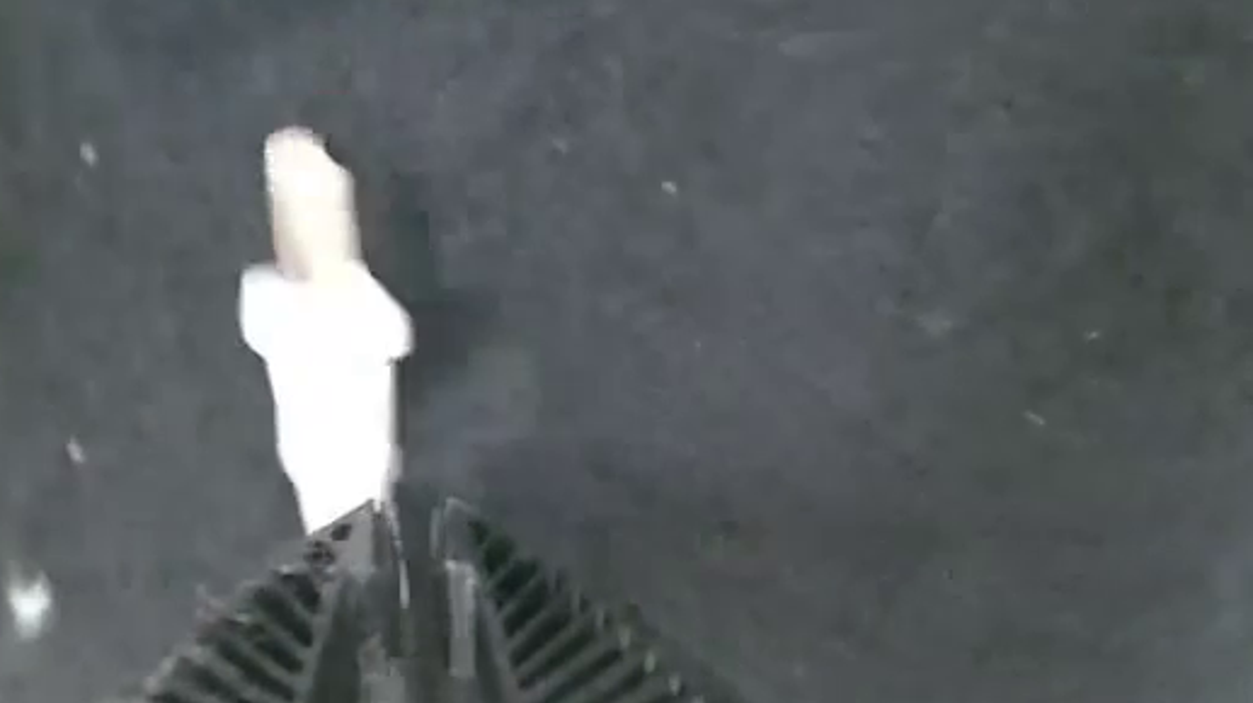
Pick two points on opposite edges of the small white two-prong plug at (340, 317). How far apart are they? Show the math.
True size ≈ 1.9 cm
Opposite edges: (247, 345), (395, 301)
Size in the image = √((395 - 247)² + (345 - 301)²) = 154 px
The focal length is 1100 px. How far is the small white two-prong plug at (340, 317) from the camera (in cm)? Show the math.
Distance from the camera = focal length × true size / size in the image = 1100 × 1.9 / 154 = 13.6 cm
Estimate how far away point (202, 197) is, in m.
0.124
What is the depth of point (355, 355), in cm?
12.8
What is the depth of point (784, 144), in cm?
12.8
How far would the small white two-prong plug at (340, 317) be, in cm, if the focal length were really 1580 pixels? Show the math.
Distance from the camera = focal length × true size / size in the image = 1580 × 1.9 / 154 = 19.5 cm
